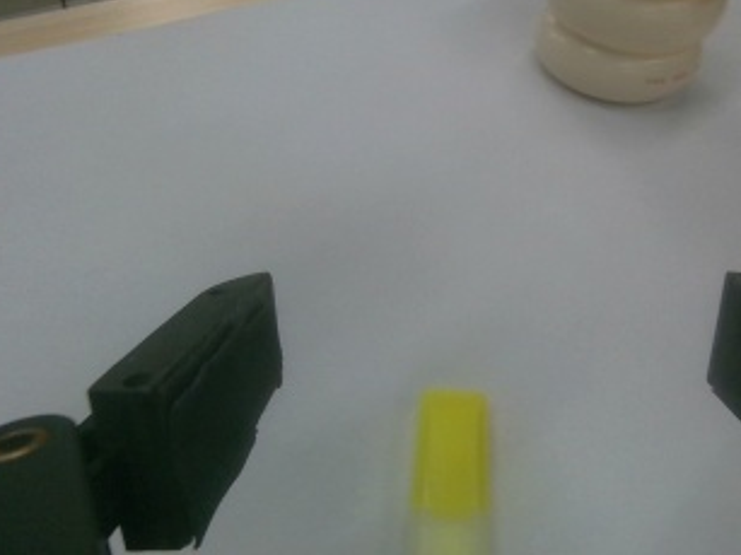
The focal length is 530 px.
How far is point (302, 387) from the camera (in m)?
0.19
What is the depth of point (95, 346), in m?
0.20
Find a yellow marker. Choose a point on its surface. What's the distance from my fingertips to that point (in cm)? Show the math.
Where the fingertips would meet: at (487, 300), depth ≈ 11.4 cm
Yellow marker: at (450, 462), depth ≈ 16.3 cm
Forward = object depth - fingertip depth = 16.3 - 11.4 = 4.9 cm
Right of the fingertips ≈ -0.7 cm
Down from the fingertips ≈ 5.4 cm
Total distance = √(forward² + right² + down²) = √(4.9² + (-0.7)² + 5.4²) = 7.3 cm
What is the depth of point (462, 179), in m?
0.27
